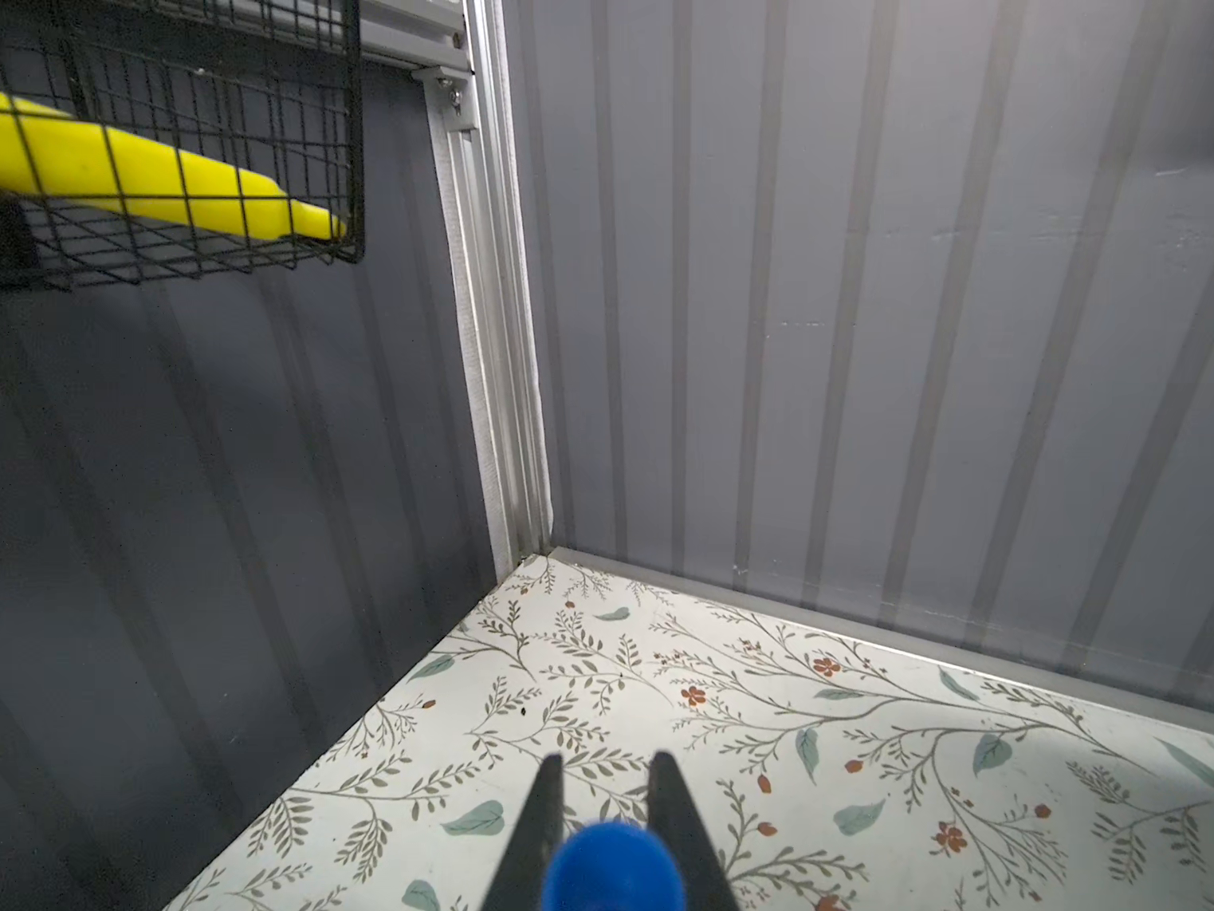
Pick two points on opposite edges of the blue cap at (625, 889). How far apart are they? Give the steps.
Actual size ≈ 1.7 cm
Endpoints: (543, 889), (684, 889)
Size in pixels = 684 - 543 = 141 px
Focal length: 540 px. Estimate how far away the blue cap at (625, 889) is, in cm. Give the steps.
Distance from the camera = focal length × actual size / size in pixels = 540 × 1.7 / 141 = 6.5 cm
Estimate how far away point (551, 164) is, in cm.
39.6
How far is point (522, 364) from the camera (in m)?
0.464
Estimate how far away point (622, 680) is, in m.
0.357
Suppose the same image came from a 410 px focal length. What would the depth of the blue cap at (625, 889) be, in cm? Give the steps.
Distance from the camera = focal length × actual size / size in pixels = 410 × 1.7 / 141 = 4.9 cm
